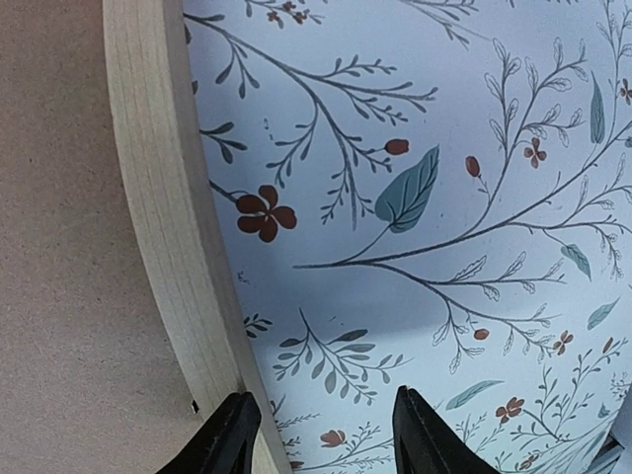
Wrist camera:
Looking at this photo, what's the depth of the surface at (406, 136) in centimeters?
10.8 cm

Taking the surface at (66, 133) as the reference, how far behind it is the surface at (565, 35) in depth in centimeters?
2.0 cm

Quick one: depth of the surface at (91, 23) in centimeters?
7.9 cm

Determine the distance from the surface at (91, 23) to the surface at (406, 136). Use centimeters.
11.6 cm

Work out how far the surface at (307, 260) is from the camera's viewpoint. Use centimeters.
11.3 cm

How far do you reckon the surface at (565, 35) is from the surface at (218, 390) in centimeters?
20.1 cm

